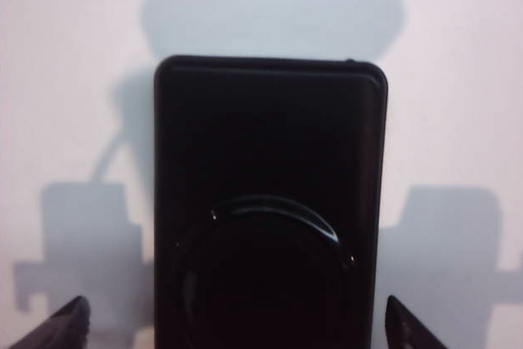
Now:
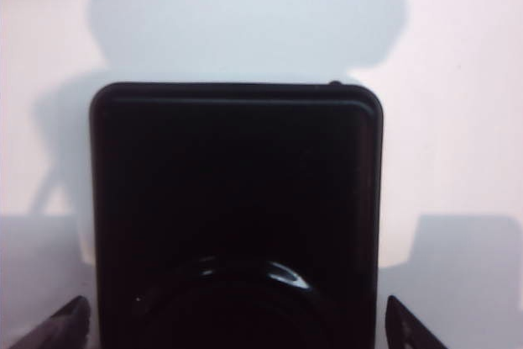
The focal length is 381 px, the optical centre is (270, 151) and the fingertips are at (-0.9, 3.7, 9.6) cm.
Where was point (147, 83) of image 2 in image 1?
[200, 56]
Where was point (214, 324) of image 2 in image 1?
[244, 252]
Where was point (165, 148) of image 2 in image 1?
[213, 108]
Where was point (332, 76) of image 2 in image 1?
[346, 55]
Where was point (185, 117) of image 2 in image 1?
[230, 83]
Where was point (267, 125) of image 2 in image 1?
[293, 92]
